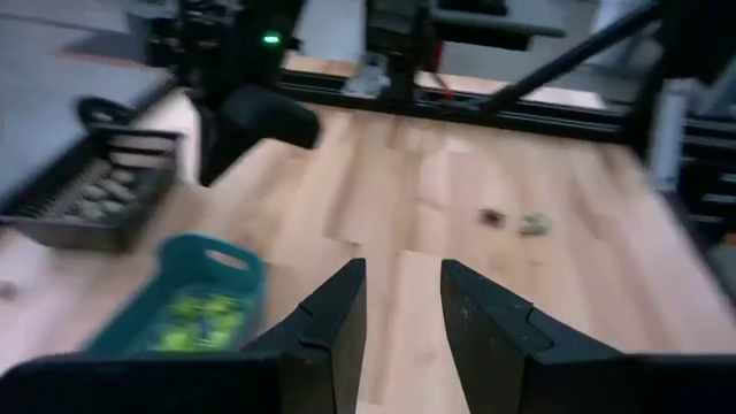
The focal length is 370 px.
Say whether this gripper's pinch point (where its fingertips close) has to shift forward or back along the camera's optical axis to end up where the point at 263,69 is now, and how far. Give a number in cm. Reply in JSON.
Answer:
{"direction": "forward", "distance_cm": 17.5}

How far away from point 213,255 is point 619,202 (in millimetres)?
468

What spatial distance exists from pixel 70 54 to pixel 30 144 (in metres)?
1.166

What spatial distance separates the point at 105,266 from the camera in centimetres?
34.8

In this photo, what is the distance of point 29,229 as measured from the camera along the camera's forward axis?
0.328 meters

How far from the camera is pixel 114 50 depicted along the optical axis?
2713 mm

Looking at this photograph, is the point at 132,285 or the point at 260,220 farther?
the point at 260,220

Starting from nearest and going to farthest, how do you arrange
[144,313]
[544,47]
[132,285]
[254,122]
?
1. [254,122]
2. [144,313]
3. [132,285]
4. [544,47]

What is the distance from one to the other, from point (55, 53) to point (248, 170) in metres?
3.168

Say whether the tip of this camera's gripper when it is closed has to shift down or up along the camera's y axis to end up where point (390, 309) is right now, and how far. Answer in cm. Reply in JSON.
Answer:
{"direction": "down", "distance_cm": 7.0}

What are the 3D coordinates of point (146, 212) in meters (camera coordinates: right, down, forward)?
(-0.228, 0.002, 0.376)

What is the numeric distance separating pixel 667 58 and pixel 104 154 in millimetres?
708

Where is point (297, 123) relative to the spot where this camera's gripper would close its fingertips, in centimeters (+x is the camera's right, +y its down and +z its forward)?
(-6.1, -7.9, 14.6)

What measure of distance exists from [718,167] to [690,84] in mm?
150

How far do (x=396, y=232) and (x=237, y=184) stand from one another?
0.199 meters

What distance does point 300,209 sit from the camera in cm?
42.0

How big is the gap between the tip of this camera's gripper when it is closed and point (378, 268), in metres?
0.259

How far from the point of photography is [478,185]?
18.48 inches

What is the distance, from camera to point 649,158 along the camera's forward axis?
1.689 ft

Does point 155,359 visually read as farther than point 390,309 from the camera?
No

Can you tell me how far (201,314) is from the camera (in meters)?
0.309

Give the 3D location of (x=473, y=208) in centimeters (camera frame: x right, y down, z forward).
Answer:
(12.0, -0.2, 43.8)

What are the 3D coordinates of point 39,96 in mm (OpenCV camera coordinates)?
(-1965, -678, 2185)

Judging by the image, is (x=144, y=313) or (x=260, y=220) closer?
(x=144, y=313)

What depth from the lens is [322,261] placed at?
1.207 feet

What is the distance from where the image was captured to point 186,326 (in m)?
0.301

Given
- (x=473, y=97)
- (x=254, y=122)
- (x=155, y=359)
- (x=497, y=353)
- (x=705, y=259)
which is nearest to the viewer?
(x=155, y=359)
